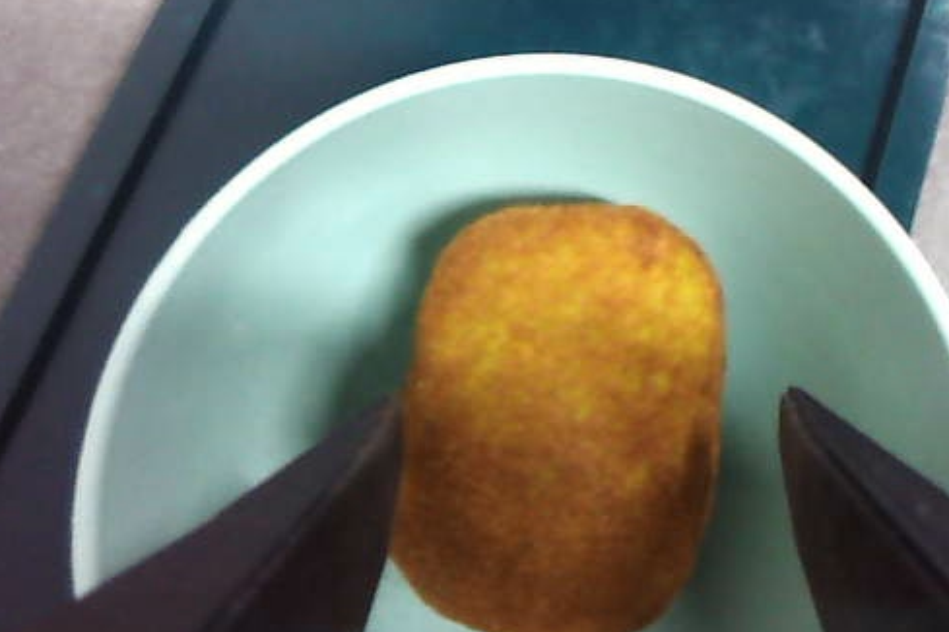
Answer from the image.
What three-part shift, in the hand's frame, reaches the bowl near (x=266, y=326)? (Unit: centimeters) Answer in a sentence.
For the tool tip to get to the bowl, move it 5.5 cm left, 0.2 cm up and 2.4 cm forward.
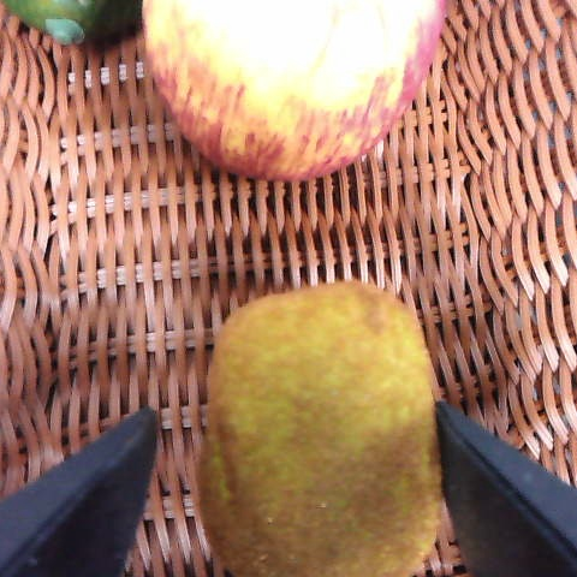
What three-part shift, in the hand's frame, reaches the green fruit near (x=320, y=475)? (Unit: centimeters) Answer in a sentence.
For the tool tip to get to the green fruit near (x=320, y=475), move it 0.4 cm right, 0.0 cm down and 1.8 cm back.
